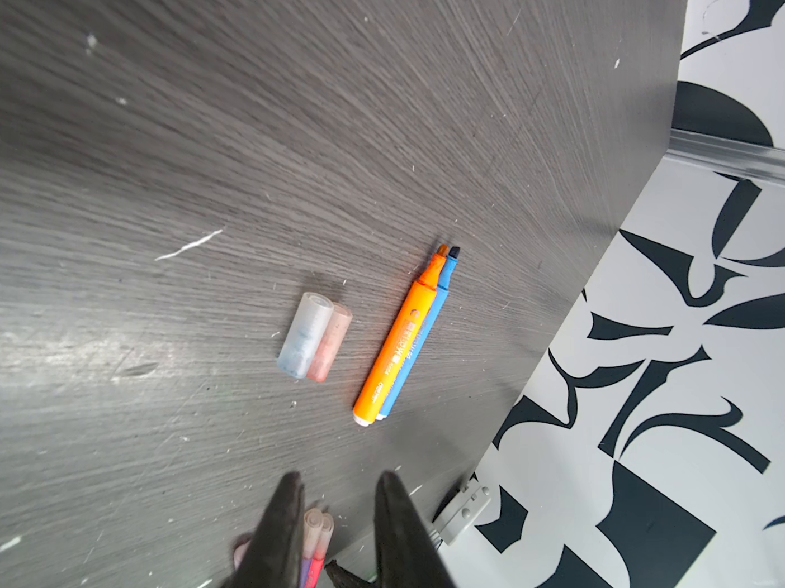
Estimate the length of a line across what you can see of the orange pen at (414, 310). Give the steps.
Physical span ≈ 12.2 cm
Opposite edges: (359, 424), (446, 246)
Apparent span = √((446 - 359)² + (424 - 246)²) = 198 px
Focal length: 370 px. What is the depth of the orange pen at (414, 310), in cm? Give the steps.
Depth = focal length × physical span / apparent span = 370 × 12.2 / 198 = 22.8 cm
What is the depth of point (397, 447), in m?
0.35
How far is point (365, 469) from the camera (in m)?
0.32
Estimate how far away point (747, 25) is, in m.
0.39
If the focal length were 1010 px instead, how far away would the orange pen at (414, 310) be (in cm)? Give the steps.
Depth = focal length × physical span / apparent span = 1010 × 12.2 / 198 = 62.2 cm
